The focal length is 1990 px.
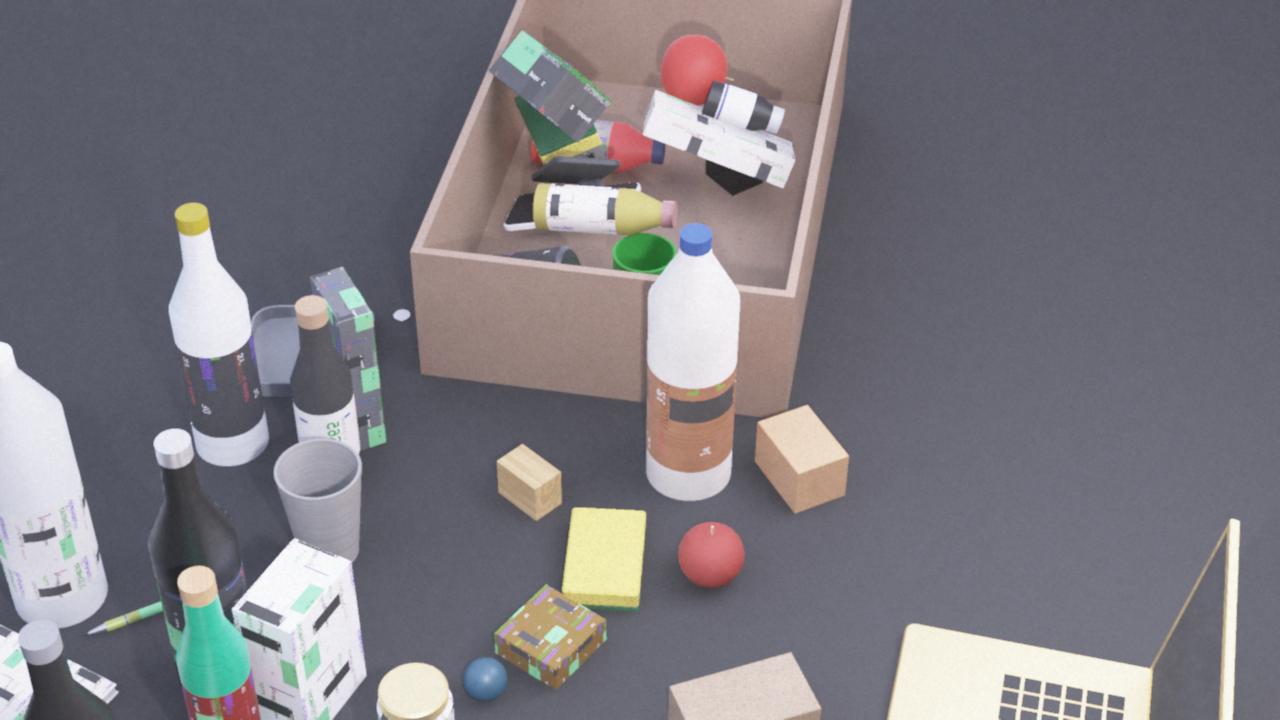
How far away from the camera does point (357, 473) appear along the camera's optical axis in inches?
74.59

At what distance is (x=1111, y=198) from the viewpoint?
2.42m

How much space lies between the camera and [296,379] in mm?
1941

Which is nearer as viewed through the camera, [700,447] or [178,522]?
[178,522]

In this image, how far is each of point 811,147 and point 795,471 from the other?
0.63m

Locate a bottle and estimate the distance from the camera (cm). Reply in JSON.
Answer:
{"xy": [215, 350], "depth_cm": 195.9}

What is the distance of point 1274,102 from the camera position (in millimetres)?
2572

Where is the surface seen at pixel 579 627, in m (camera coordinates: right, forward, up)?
(-0.057, 1.863, -0.250)

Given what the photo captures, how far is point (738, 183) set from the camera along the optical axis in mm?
2403

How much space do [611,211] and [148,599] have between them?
644 millimetres

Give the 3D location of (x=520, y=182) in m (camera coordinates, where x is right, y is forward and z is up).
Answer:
(-0.146, 2.428, 0.217)

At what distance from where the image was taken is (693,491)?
2021 millimetres

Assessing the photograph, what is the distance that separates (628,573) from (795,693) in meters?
0.23

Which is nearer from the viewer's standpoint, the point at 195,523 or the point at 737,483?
the point at 195,523

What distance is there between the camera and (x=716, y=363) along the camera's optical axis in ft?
6.28

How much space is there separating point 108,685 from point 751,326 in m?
0.72

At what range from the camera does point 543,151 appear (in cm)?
229.9

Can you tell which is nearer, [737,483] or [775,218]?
[737,483]
